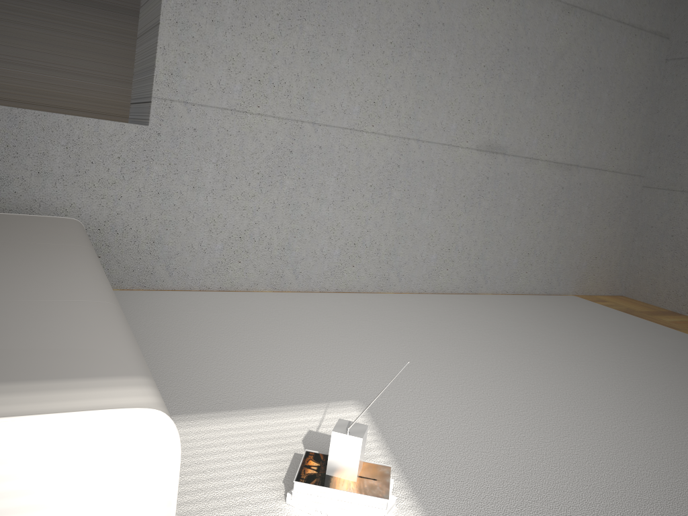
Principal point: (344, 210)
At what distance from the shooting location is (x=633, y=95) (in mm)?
5521

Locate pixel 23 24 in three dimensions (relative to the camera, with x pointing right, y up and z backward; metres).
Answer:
(-3.62, 2.10, -6.70)

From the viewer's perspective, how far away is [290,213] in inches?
161

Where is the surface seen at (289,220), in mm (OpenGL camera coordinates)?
(-373, -66, -4100)

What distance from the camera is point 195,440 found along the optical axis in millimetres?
1969

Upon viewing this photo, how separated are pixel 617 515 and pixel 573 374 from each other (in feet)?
4.56

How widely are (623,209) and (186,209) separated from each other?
164 inches

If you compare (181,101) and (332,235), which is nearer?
(181,101)

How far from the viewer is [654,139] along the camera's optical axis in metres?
5.70

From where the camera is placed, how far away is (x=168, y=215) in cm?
371

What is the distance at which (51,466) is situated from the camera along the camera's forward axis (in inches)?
37.5

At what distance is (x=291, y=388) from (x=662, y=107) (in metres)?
4.84

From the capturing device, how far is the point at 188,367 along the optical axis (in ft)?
8.46

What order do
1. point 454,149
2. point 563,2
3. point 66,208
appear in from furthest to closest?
point 563,2
point 454,149
point 66,208

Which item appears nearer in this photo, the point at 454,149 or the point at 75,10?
the point at 454,149

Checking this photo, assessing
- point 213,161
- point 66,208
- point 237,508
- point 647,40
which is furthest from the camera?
point 647,40

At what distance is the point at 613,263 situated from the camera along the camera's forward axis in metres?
5.74

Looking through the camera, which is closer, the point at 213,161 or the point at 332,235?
the point at 213,161

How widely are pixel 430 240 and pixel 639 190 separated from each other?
2471 millimetres

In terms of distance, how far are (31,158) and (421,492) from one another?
108 inches

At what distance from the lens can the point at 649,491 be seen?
6.70 feet

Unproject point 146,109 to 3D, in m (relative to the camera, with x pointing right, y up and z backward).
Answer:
(-1.22, 0.62, -3.68)

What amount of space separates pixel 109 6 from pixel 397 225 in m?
4.83
